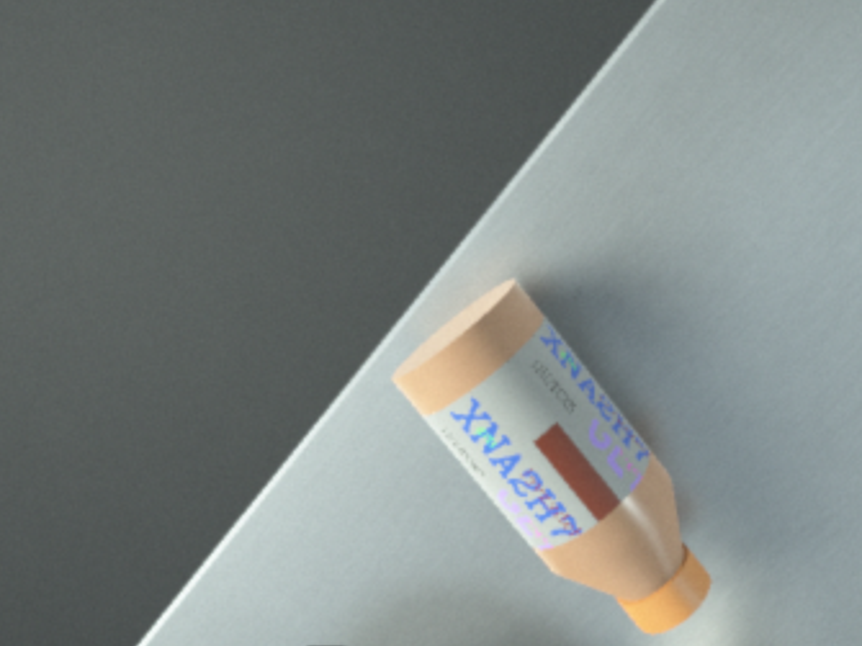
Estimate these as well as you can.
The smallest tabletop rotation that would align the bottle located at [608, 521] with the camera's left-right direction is 50 deg.
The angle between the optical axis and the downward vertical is 17 deg.
